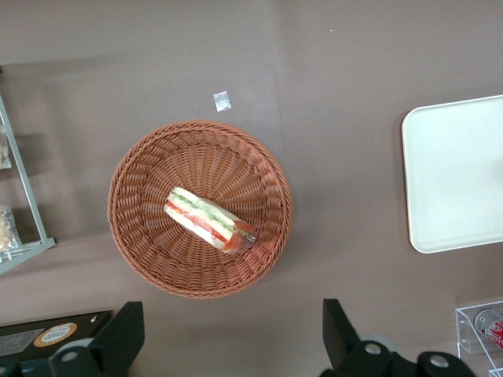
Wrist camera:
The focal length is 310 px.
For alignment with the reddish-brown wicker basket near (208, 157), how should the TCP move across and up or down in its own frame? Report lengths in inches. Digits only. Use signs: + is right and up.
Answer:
(-2.5, 2.1)
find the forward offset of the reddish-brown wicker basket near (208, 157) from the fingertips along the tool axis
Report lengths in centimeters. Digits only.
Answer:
36.8
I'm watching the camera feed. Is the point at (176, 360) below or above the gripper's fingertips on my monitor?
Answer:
below
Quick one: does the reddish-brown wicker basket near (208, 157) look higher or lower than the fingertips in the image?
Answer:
higher
